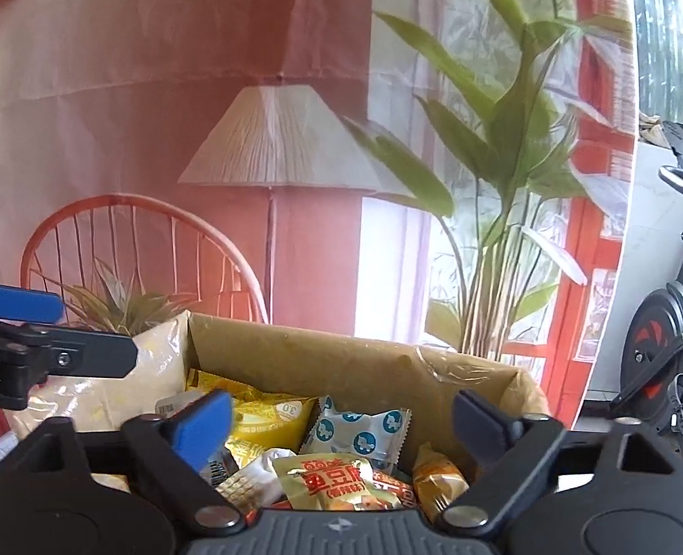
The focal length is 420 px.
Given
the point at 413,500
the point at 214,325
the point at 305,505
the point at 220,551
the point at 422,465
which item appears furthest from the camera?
the point at 214,325

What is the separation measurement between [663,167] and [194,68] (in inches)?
40.57

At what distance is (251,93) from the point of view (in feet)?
1.48

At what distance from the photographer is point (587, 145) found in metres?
0.47

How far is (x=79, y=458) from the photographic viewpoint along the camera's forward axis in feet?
0.21

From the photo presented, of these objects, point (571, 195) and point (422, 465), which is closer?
point (422, 465)

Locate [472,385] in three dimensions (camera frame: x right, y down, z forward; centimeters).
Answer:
(9.4, 7.7, 28.8)

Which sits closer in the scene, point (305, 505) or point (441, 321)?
point (305, 505)

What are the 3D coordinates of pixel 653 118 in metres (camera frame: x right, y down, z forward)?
(1.136, -0.589, 1.159)

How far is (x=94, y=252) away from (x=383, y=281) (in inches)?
15.30

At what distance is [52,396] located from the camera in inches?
8.45

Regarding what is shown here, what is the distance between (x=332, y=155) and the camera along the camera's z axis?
18.83 inches

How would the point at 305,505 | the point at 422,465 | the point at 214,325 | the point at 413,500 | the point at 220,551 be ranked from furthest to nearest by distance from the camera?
the point at 214,325, the point at 422,465, the point at 413,500, the point at 305,505, the point at 220,551

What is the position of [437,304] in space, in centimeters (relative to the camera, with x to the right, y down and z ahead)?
(12.4, 3.5, 54.2)

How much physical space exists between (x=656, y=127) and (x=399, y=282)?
1.35 metres

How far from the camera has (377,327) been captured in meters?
0.55

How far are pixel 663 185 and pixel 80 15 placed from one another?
170.2 centimetres

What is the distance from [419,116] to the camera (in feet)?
1.53

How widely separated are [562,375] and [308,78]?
0.55 m

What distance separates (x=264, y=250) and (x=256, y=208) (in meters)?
0.05

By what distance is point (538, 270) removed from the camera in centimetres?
52.0

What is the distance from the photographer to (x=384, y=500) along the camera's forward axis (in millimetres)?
210

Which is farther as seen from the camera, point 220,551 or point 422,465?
point 422,465
